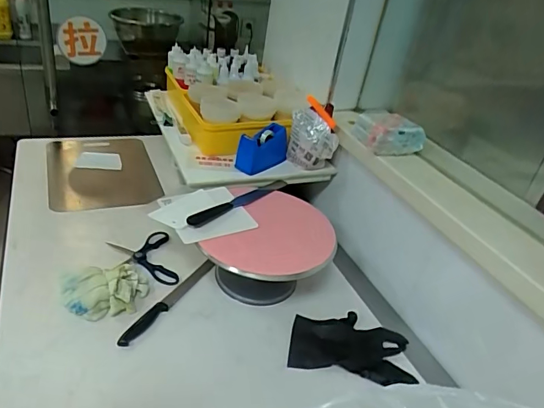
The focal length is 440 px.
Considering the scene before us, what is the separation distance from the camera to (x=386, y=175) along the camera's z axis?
968mm

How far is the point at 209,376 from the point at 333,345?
234 millimetres

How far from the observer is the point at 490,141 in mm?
1234

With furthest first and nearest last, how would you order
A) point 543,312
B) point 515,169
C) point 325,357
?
point 515,169 > point 325,357 > point 543,312

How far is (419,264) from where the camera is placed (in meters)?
0.966

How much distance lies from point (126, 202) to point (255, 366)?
0.580 m

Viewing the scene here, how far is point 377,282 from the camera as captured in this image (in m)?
1.072

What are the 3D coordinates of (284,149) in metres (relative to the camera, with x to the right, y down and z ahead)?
(0.030, -0.134, 1.095)

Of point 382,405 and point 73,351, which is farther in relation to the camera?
point 73,351

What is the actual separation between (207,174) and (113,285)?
33.0 centimetres

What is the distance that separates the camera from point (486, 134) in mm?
1221

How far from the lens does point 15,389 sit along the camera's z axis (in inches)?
26.38

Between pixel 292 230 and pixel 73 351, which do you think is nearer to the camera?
pixel 73 351

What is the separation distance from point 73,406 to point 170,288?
28.4cm

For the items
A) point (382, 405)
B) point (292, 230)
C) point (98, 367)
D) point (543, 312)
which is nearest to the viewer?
point (382, 405)

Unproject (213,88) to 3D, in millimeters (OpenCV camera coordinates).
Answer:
(-154, -304, 1149)

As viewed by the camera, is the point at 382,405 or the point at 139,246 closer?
the point at 382,405

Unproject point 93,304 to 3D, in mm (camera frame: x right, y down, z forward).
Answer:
(-334, 189, 800)

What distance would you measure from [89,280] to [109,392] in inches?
8.60

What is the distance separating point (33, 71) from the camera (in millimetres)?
1932

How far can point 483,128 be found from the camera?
120.9cm

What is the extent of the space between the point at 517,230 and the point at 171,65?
3.506ft

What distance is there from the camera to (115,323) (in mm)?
792
